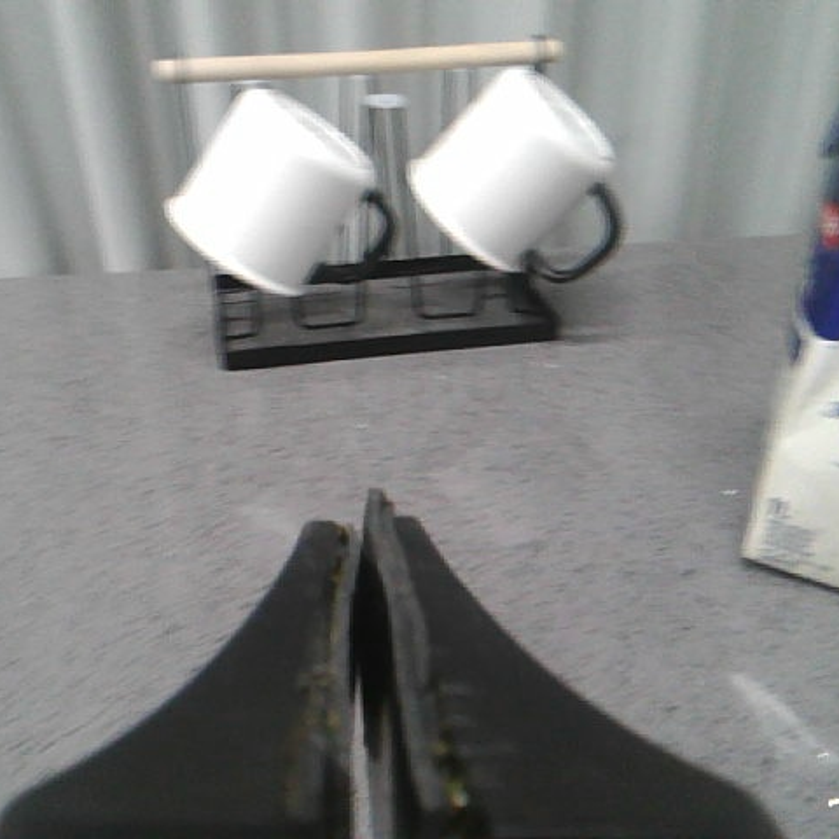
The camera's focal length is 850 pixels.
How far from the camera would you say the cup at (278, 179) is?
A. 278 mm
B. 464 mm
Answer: B
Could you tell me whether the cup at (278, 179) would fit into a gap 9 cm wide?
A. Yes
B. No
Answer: B
